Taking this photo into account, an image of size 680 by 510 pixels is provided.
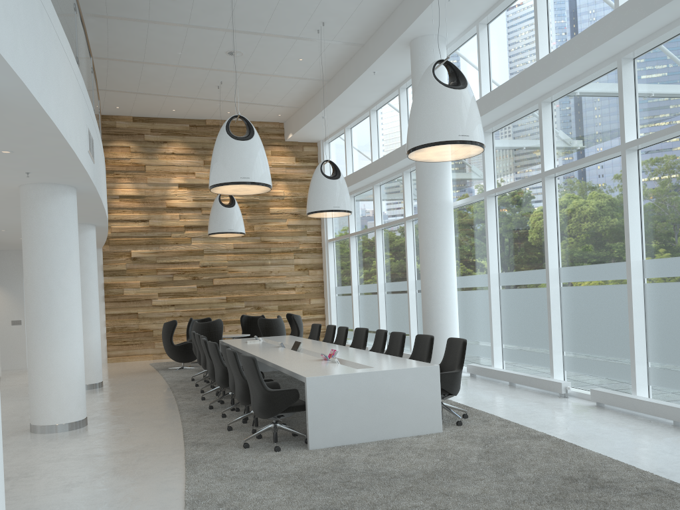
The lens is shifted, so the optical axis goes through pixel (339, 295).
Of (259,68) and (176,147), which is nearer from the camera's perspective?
(259,68)

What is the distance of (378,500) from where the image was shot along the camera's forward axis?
4368 mm

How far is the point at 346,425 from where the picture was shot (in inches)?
237

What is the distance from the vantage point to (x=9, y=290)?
50.0ft

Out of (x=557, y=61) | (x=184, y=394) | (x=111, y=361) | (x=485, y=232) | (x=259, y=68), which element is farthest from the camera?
(x=111, y=361)

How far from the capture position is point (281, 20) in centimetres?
1095

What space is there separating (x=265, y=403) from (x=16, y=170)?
152 inches

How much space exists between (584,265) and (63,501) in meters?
6.80

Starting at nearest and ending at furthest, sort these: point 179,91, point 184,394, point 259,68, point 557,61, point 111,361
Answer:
1. point 557,61
2. point 184,394
3. point 259,68
4. point 179,91
5. point 111,361

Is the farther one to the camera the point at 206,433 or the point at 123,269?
the point at 123,269

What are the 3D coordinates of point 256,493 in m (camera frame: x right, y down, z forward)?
(-0.65, 1.56, 4.63)

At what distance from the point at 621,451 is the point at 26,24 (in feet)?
19.6

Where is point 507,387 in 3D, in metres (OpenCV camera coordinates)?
(2.59, 1.42, 9.12)

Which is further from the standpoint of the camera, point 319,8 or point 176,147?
point 176,147

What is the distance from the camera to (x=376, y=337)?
940 centimetres

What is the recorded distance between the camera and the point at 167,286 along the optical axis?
53.7ft

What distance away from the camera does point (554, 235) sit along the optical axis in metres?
8.56

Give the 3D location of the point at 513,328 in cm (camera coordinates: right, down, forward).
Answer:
(287, 54, 974)

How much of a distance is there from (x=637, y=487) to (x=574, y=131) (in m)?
5.35

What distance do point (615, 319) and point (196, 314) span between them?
11758 mm

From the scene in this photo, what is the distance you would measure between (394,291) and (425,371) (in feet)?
25.7

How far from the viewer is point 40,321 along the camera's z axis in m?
7.28

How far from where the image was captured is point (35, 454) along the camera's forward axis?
6.26 meters
